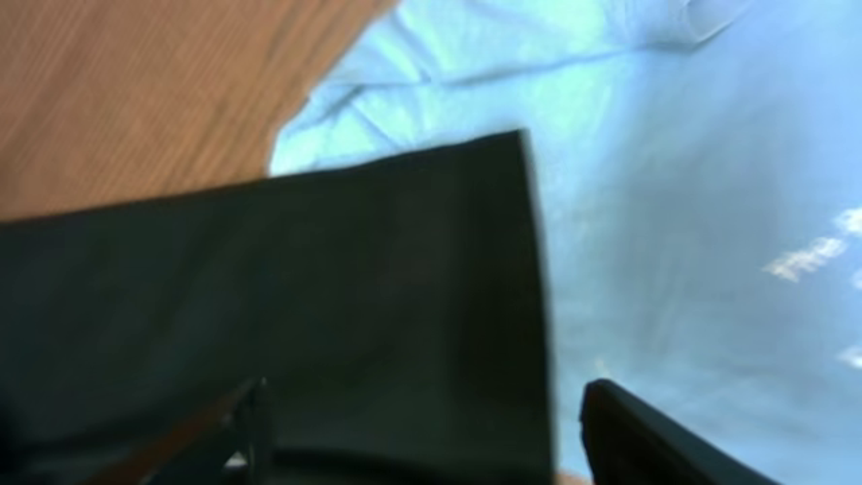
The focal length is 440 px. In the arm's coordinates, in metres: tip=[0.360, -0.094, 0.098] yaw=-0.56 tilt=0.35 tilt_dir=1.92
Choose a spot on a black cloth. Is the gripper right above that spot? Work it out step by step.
Black cloth: pixel (340, 282)
Spot straight below the gripper: (494, 271)
Gap right in the picture ≈ -0.075 m
Gap up in the picture ≈ -0.012 m
Picture right, in the arm's axes = (cos(yaw), sin(yaw)) = (cos(-0.56), sin(-0.56)) = (0.847, -0.531)
Picture up, in the arm's axes = (-sin(yaw), cos(yaw)) = (0.531, 0.847)
Move = gap right × picture right + gap up × picture up = -0.075 × (0.847, -0.531) + (-0.012) × (0.531, 0.847) = (-0.070, 0.030) m
Target = tip + move = (0.360, -0.094) + (-0.070, 0.030) = (0.290, -0.064) m
Length of the move = √((-0.070)² + 0.030²) = 0.076 m
Lined up (within 0.02 m)? 0.076 ≥ 0.02, so no
